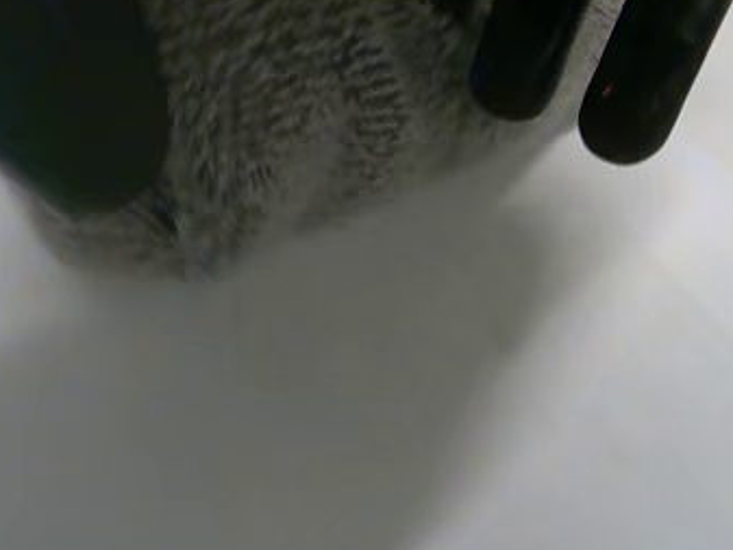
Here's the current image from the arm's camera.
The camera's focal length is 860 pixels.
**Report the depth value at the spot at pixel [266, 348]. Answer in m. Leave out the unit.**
0.136

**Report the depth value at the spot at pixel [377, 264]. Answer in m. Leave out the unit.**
0.155

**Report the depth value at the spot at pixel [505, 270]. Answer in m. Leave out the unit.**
0.169

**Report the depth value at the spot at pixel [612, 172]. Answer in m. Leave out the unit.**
0.208

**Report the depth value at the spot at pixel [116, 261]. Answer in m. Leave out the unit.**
0.133

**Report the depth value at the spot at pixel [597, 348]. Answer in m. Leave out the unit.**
0.169

